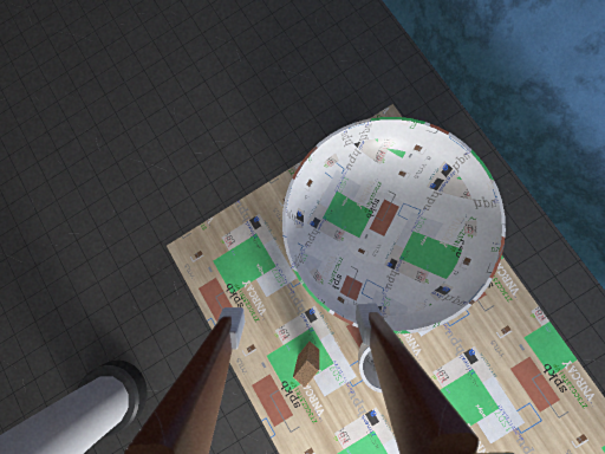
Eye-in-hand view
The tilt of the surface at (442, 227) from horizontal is 31°.
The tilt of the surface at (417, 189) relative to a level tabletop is 29°.
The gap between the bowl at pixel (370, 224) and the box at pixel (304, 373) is 58mm.
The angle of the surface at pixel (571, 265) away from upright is 90°.
